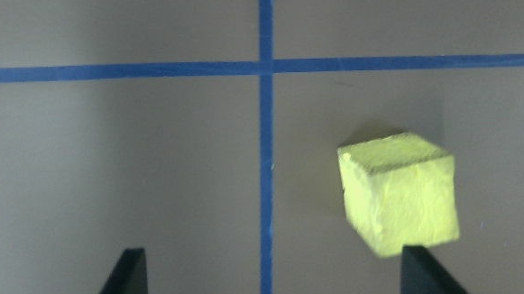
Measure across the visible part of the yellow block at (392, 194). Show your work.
True size ~ 8.2 cm
Endpoints: (345, 206), (453, 181)
Size in pixels = sqrt((453 - 345)**2 + (206 - 181)**2) = 111 px
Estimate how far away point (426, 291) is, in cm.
12.5
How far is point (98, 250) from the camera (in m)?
0.320
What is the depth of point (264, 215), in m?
0.329
